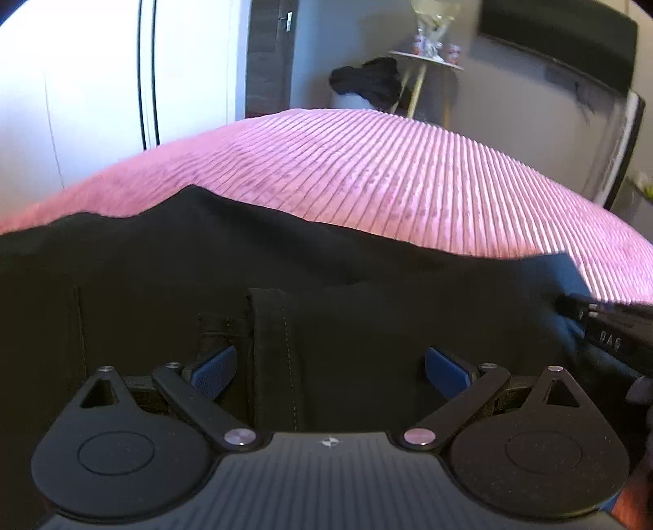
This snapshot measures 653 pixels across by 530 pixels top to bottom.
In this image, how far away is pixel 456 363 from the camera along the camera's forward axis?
0.364 feet

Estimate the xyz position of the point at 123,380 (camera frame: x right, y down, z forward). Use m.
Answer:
(-0.067, 0.033, 0.077)

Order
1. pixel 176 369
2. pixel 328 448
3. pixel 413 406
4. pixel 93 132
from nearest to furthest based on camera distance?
1. pixel 328 448
2. pixel 176 369
3. pixel 413 406
4. pixel 93 132

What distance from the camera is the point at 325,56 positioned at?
1.896 metres

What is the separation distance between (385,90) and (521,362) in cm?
185.2

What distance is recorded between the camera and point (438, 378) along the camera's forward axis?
0.123 m

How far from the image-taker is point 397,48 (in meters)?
1.562

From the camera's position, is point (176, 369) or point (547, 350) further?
point (547, 350)

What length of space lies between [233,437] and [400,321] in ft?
0.402

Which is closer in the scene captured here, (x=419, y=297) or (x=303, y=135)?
(x=419, y=297)

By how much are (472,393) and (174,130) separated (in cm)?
133.5

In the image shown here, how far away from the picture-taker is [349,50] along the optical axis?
1756mm

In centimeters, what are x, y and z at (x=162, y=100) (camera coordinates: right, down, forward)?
(-66.3, -69.5, 90.7)

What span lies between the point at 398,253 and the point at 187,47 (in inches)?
49.68

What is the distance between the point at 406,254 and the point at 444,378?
0.381ft

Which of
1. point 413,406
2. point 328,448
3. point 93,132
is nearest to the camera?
point 328,448

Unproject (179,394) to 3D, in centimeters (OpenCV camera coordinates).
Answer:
(-4.4, 3.3, 7.5)

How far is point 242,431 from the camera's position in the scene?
0.205 ft

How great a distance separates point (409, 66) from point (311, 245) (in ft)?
5.995

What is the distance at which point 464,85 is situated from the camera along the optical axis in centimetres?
148.3

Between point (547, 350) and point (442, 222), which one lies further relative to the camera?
point (442, 222)

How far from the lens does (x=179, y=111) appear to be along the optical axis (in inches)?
39.27

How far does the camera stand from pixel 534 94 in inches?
48.68
